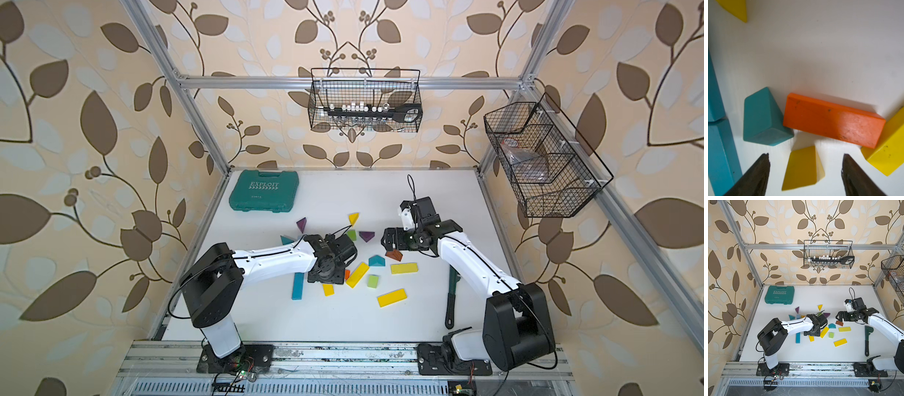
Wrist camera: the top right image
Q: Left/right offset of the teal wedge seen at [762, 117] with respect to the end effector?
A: Left 1.4in
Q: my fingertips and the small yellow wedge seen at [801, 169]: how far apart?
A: 0.3in
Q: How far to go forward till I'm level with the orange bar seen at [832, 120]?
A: 0.6in
